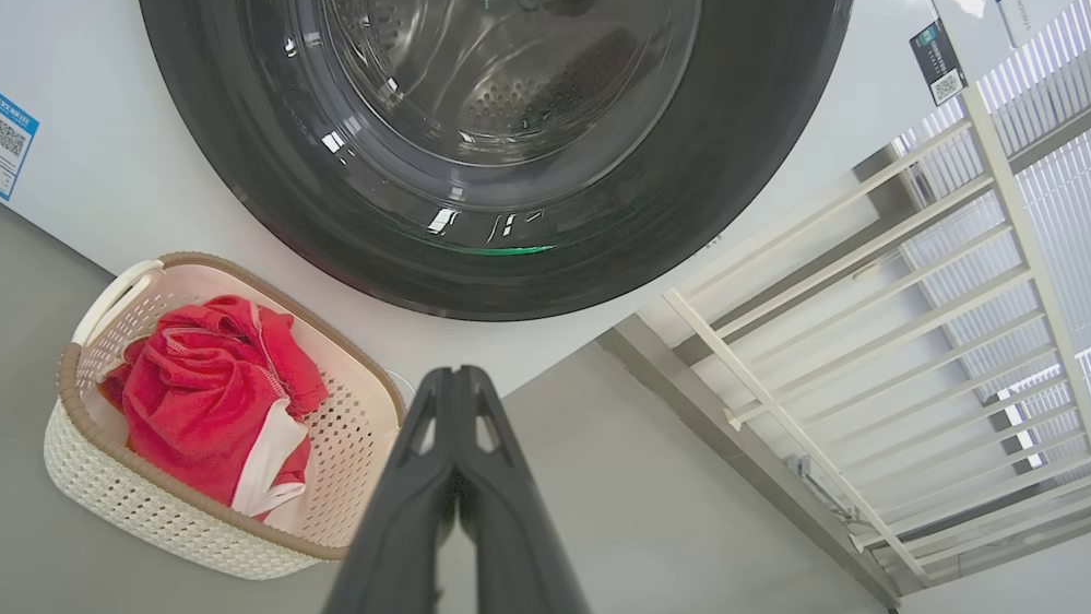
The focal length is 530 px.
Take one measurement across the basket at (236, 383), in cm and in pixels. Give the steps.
Real size: about 25.0 cm
Edges: (161, 548), (278, 291)
Size in the image = sqrt((278 - 161)^2 + (548 - 291)^2) = 282 px
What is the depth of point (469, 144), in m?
0.485
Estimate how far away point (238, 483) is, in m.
0.474
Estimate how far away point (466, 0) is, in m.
0.424
